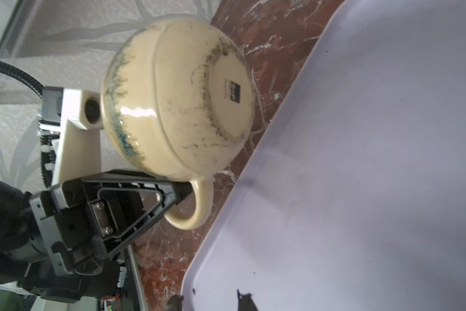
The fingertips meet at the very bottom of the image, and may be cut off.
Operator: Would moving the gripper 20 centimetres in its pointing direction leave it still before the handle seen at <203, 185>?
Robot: no
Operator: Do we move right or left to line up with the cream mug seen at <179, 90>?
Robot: Relative to the end effector, the cream mug seen at <179, 90> falls on the left.
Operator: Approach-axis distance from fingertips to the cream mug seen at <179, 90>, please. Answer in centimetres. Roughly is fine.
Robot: Along the tool axis, the cream mug seen at <179, 90> sits beyond the tool tip by 6 centimetres.
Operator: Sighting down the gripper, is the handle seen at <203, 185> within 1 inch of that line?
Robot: yes
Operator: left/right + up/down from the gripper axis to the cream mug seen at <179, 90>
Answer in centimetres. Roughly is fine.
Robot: The alignment correction needed for the cream mug seen at <179, 90> in the gripper's frame is 1 centimetre to the left and 7 centimetres up.
